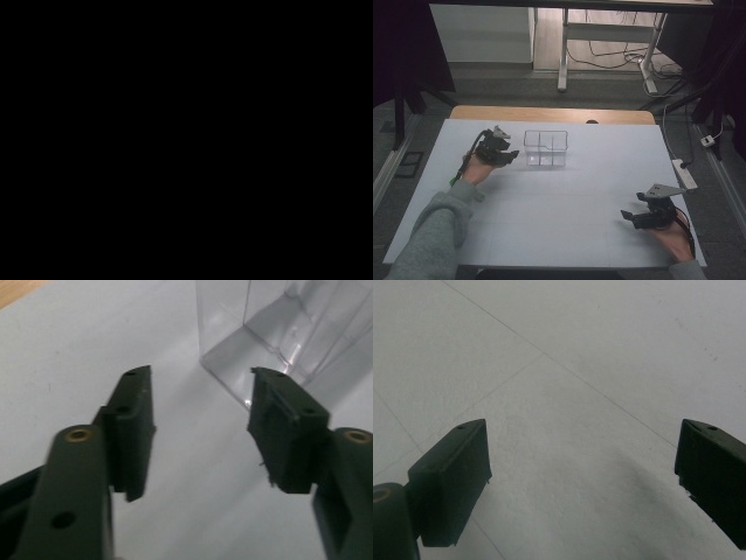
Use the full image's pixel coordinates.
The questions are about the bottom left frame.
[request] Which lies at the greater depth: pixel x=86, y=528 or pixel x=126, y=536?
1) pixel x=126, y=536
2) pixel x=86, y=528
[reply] 1
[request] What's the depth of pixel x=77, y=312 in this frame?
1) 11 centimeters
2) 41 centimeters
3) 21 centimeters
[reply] 3
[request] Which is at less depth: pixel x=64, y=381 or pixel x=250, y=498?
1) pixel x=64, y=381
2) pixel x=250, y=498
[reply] 2
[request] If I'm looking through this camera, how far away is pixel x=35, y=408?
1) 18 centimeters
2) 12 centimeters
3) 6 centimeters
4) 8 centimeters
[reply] 1
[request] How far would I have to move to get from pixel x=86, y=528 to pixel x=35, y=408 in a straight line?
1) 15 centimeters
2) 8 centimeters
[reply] 1
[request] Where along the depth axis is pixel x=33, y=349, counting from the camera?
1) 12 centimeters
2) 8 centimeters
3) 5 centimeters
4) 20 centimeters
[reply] 4
